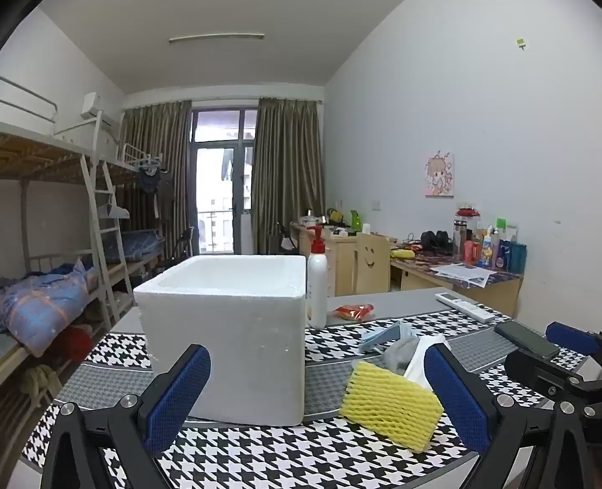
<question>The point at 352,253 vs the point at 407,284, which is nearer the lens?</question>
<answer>The point at 407,284</answer>
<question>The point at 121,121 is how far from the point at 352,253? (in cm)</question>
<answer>Roughly 416 centimetres</answer>
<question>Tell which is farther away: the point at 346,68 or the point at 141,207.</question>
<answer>The point at 141,207</answer>
